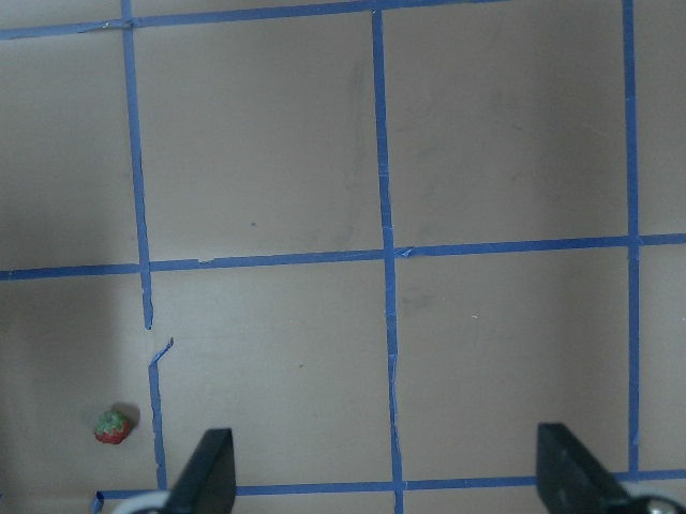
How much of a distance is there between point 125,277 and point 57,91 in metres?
0.195

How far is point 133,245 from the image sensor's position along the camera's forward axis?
49.8cm

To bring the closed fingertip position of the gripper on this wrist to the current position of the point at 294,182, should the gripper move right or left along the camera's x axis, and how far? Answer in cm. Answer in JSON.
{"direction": "left", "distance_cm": 6.1}

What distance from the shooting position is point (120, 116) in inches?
19.21

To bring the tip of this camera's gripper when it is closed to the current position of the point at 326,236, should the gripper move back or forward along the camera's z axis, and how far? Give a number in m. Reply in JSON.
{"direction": "forward", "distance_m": 0.330}

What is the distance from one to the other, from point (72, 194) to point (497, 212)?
0.421 m

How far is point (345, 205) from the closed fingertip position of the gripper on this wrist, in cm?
34.5

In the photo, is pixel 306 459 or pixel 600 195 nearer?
pixel 600 195

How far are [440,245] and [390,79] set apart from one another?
0.166m

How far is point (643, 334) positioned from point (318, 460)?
347 millimetres

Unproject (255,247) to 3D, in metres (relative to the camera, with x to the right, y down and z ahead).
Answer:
(-0.088, -0.011, 0.494)

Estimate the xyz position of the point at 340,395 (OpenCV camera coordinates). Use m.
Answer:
(-0.004, 0.139, 0.503)

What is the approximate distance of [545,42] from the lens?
1.533 ft

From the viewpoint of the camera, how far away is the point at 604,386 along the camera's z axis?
49.2cm

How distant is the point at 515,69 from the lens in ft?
1.543

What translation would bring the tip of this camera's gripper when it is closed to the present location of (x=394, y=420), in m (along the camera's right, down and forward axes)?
(0.039, 0.106, 0.343)

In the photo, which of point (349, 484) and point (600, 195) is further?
point (349, 484)

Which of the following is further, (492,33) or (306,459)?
(306,459)

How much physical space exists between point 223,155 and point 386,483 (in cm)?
36.9

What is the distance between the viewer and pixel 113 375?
51.0 centimetres

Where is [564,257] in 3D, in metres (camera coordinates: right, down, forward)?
(0.213, -0.001, 0.483)

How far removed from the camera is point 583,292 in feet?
1.593

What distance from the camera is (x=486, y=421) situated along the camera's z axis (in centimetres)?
50.0

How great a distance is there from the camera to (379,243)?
0.489 metres

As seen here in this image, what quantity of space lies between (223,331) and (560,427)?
15.99 inches
